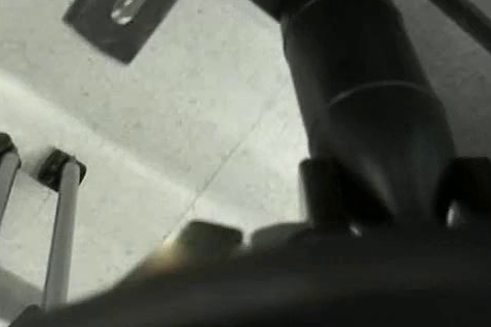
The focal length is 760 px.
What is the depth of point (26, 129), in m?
1.007
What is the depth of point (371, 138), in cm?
16.2
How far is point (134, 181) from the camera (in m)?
1.063
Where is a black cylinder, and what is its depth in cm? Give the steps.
Pixel: (370, 104)
Edge pixels: (304, 118), (430, 85)
Apparent span = √((430 − 304)² + (118 − 85)²) = 130 px
Actual span ≈ 3.0 cm
Depth = focal length × actual span ÷ apparent span = 760 × 3.0 ÷ 130 = 17.5 cm
